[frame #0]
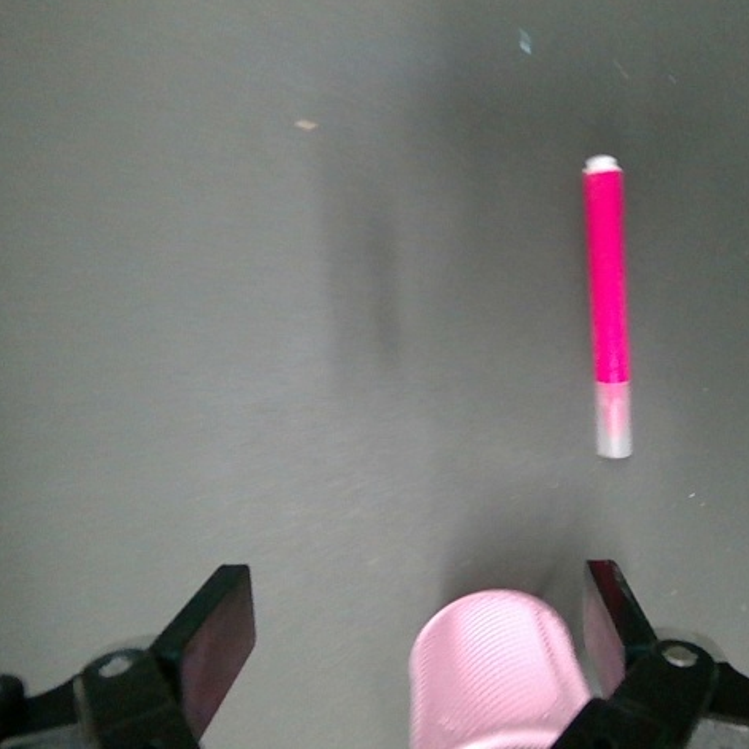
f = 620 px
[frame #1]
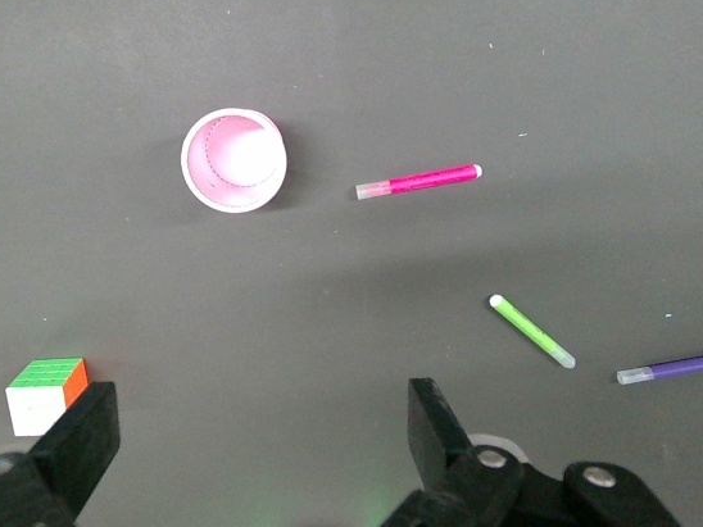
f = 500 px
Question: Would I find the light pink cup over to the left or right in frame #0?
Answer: right

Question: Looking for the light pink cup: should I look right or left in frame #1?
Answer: left

